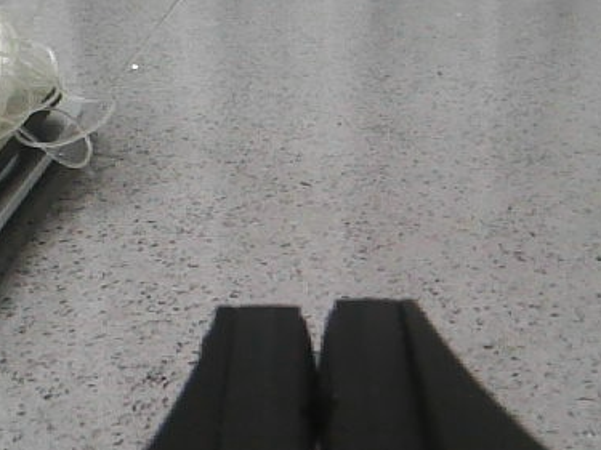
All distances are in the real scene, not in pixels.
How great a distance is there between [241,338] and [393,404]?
21 millimetres

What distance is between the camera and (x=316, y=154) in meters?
0.394

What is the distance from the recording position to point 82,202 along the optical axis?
34.8 centimetres

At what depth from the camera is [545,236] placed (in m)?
0.326

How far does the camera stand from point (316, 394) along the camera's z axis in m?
0.092

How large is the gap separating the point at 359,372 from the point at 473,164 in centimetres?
30.8

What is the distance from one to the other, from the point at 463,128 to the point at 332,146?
75 millimetres

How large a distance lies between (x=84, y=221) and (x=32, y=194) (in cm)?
3.7

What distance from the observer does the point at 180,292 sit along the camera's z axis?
11.48 inches

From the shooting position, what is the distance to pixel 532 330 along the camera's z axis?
0.274 meters

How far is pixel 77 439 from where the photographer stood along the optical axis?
23.1 cm

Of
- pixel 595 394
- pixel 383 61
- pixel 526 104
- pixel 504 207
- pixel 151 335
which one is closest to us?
pixel 595 394

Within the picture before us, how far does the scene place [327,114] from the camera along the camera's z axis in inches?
17.31

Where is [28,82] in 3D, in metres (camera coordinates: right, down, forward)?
(-0.126, -0.066, 0.360)

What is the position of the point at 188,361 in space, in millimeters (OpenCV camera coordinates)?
(-36, 43, 259)

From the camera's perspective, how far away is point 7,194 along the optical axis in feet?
1.005

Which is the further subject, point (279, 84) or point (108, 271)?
point (279, 84)

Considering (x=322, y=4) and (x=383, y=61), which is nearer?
(x=383, y=61)

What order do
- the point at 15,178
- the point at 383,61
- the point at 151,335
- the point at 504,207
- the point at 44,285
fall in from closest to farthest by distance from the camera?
the point at 151,335, the point at 44,285, the point at 15,178, the point at 504,207, the point at 383,61

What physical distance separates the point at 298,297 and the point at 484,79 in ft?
0.849

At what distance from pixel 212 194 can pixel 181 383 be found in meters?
0.123

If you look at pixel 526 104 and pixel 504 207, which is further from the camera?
pixel 526 104

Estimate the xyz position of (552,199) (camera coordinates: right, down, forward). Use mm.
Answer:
(112, -12, 353)
